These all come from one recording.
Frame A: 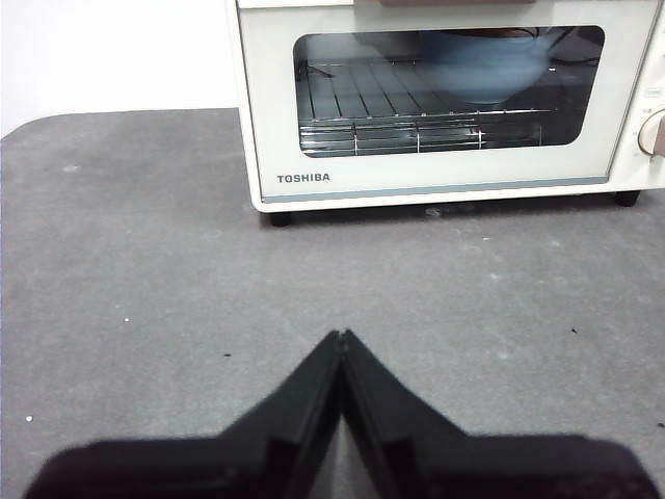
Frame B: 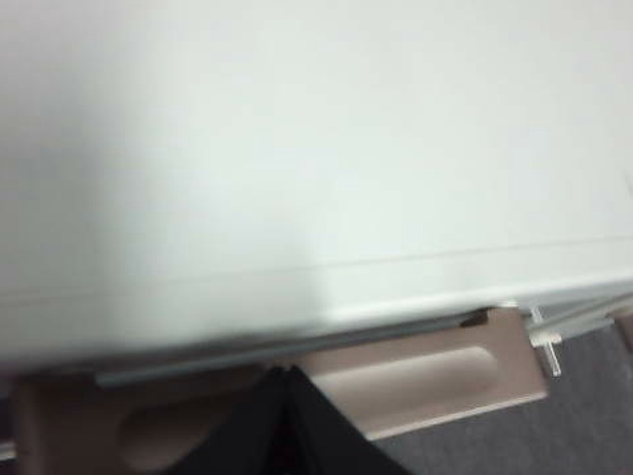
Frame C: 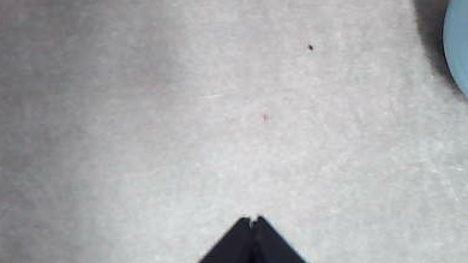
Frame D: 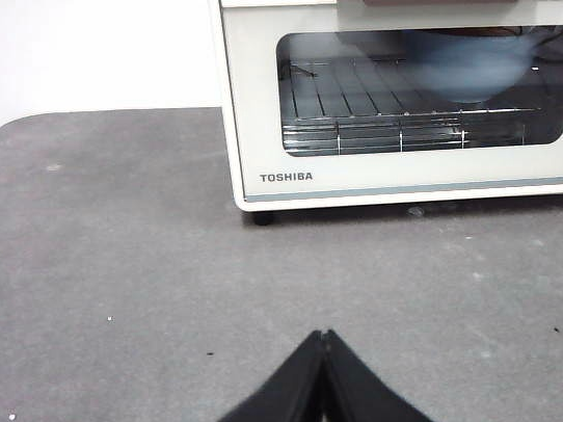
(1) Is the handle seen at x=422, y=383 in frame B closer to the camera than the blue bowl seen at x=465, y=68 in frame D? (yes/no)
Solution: yes
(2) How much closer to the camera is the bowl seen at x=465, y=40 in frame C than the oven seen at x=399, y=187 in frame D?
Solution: 3.6 inches
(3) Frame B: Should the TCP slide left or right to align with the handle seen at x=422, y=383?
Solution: right
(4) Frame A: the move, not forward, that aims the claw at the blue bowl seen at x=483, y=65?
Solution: right by 3.9 inches, up by 3.0 inches
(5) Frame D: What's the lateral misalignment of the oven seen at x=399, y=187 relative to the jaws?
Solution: right by 2.4 inches
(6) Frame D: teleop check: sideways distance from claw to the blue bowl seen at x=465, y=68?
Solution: right by 3.9 inches
